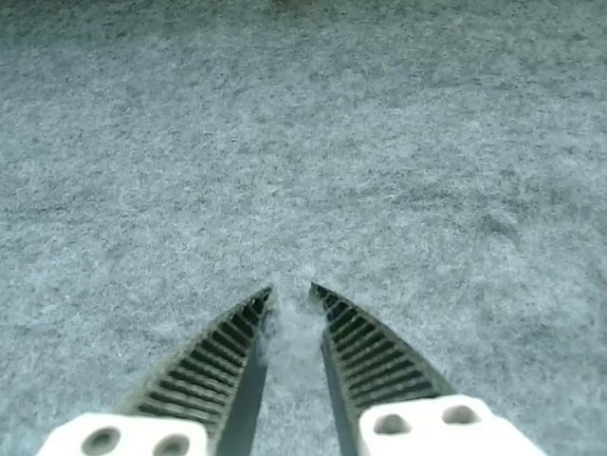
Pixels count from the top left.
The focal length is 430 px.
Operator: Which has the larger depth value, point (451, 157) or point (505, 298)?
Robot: Point (451, 157) is more distant.
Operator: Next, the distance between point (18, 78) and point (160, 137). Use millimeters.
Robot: About 119 mm, straight-line.
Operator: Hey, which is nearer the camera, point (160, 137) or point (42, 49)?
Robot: Point (160, 137) is in front.
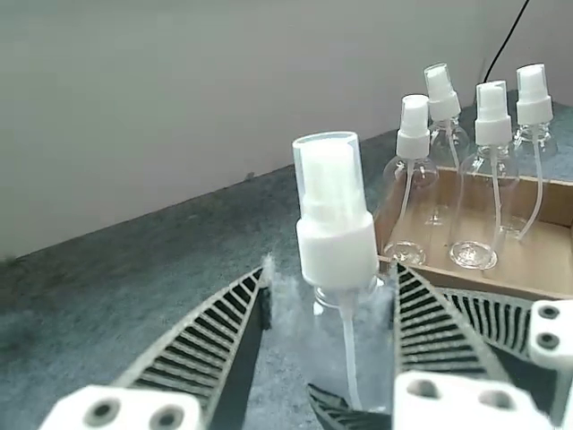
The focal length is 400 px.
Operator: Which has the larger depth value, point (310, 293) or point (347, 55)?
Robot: Point (347, 55) is more distant.
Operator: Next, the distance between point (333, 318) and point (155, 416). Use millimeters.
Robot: About 61 mm, straight-line.
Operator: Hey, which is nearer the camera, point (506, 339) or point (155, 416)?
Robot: Point (155, 416) is in front.
